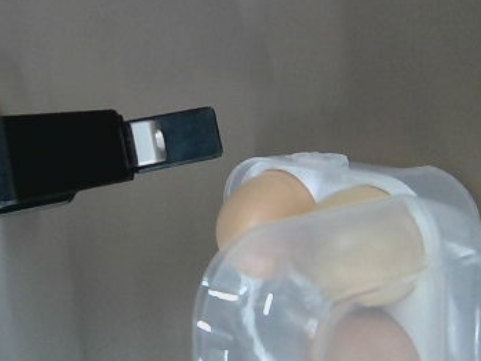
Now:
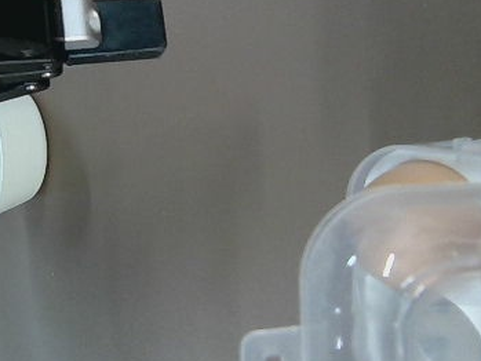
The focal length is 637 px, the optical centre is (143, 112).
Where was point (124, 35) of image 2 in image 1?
moved
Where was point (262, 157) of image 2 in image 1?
hidden
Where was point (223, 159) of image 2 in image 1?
hidden
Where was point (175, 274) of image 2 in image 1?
[110, 259]
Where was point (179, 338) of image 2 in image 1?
[114, 315]
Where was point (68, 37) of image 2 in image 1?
moved
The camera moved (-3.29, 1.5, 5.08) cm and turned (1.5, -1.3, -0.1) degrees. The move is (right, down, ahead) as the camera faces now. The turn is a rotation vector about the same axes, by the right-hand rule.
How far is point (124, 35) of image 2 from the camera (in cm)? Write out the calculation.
In image 1: it moved, so can't triangulate
Depth ≈ 22.8 cm
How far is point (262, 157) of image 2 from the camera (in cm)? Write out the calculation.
In image 1: hidden, so can't triangulate
Depth ≈ 32.3 cm
